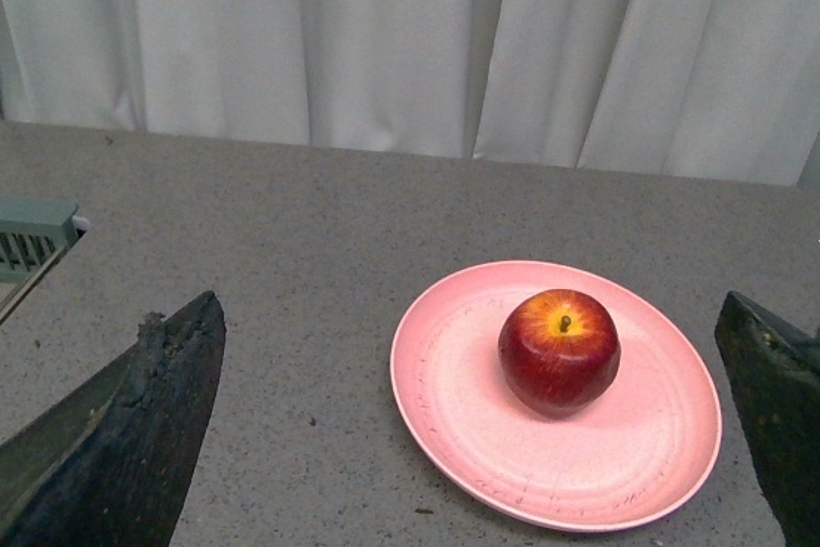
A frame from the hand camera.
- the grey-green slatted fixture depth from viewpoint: 59.9 centimeters.
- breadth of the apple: 8.0 centimeters.
